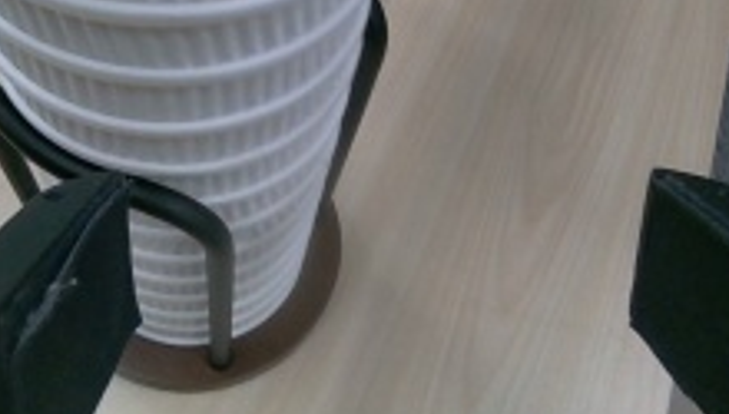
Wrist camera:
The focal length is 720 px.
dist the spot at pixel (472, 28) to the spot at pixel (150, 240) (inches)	9.2
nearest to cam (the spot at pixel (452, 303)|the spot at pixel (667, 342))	spot at pixel (667, 342)
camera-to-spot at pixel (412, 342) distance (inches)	10.7
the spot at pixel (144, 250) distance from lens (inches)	6.7
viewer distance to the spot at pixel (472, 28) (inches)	13.8
